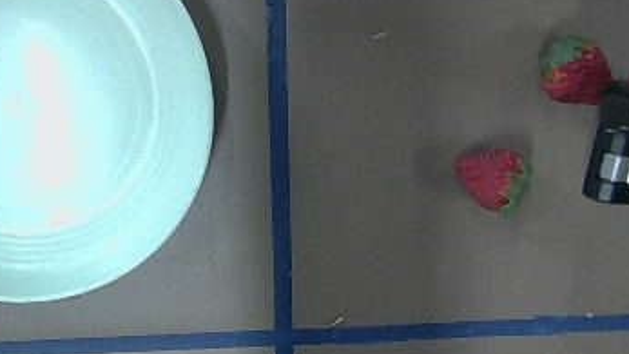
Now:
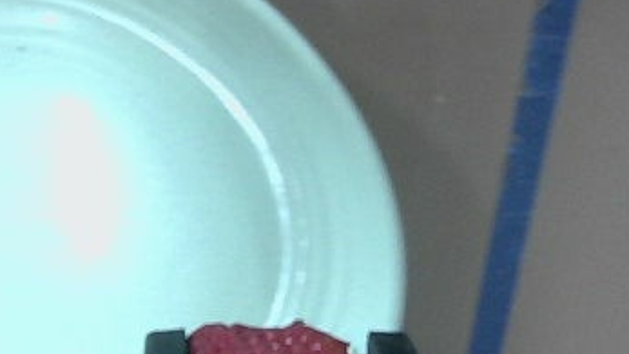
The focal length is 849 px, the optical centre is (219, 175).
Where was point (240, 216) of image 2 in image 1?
[135, 70]
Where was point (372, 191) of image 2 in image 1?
[196, 34]
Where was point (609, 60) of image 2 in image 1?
out of view
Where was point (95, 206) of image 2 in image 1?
[56, 76]
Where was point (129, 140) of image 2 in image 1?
[70, 34]
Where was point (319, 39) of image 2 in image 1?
out of view
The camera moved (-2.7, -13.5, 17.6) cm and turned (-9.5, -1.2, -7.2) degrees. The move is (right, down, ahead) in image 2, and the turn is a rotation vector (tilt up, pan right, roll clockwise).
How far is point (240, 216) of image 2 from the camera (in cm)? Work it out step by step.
In image 1: (135, 70)
Lens distortion: small
Corrected for the turn = (135, 70) rotated by (9.5, 1.2, 7.2) degrees = (174, -86)
Shift in y = -86 - 216 = -302 px
Pixels from centre = -86 - 175 = -261 px
Depth = (focal length * move down - pixels from centre * move ahead) / shift = (849 * (-13.5) - (-261) * 17.6) / (-302) = (-11461.5 - (-4593.6)) / (-302) = -6867.9 / (-302) = 22.7 cm
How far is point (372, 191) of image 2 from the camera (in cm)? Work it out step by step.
In image 1: (196, 34)
Lens distortion: small
Corrected for the turn = (196, 34) rotated by (9.5, 1.2, 7.2) degrees = (241, -117)
Shift in y = -117 - 191 = -308 px
Pixels from centre = -117 - 175 = -292 px
Depth = (focal length * move down - pixels from centre * move ahead) / shift = (849 * (-13.5) - (-292) * 17.6) / (-308) = (-11461.5 - (-5139.2)) / (-308) = -6322.3 / (-308) = 20.5 cm
